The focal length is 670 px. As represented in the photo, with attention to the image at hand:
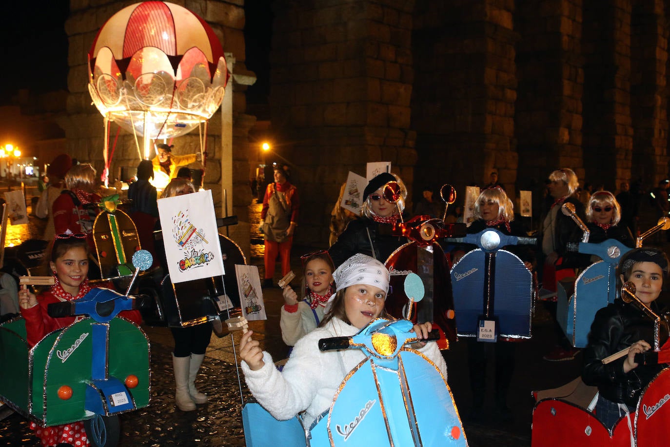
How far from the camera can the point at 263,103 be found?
159ft

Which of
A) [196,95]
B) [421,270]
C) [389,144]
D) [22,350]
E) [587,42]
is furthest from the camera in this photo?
[587,42]

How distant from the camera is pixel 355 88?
12.8 meters

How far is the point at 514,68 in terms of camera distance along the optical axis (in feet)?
53.9

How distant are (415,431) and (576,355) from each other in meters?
4.63

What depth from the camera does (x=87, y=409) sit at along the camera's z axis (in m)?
3.54

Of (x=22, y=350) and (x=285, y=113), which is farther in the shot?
(x=285, y=113)

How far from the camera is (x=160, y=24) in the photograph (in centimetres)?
674

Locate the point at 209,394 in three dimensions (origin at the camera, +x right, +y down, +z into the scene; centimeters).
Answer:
(-94, 128, 500)

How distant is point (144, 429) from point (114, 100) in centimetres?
381

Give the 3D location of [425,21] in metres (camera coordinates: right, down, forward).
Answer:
(2.24, -5.00, 16.48)

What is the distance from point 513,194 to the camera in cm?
1666

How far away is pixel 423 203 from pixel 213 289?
313 inches

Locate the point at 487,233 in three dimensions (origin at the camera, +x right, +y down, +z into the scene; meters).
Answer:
(1.08, 0.07, 4.70)

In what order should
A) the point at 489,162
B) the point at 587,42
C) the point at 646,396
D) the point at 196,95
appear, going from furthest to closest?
1. the point at 587,42
2. the point at 489,162
3. the point at 196,95
4. the point at 646,396

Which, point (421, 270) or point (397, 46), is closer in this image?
point (421, 270)

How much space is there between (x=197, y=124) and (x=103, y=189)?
4.37 ft

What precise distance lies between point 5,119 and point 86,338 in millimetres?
53709

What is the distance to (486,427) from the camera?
4551mm

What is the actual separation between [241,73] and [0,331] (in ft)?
20.4

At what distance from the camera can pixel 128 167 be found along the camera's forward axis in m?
8.58

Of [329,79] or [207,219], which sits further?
[329,79]

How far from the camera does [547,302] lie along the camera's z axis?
6387 mm
